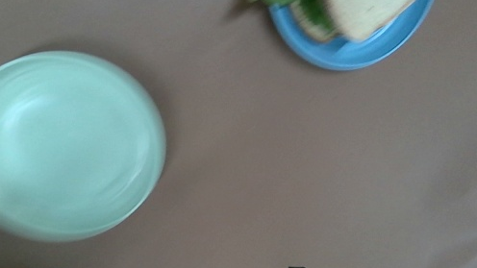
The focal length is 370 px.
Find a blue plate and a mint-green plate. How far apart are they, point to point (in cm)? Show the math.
Blue plate: at (373, 51), depth ≈ 43.2 cm
Mint-green plate: at (57, 142), depth ≈ 39.5 cm
Difference in the image plane ≈ 36.9 cm
Depth difference = 43.2 − 39.5 = 3.7 cm
Total distance = √(difference in the image plane² + depth difference²) = √(36.9² + 3.7²) = 37.1 cm
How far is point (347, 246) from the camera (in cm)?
53.8
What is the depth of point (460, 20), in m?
0.46
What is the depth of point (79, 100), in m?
0.39
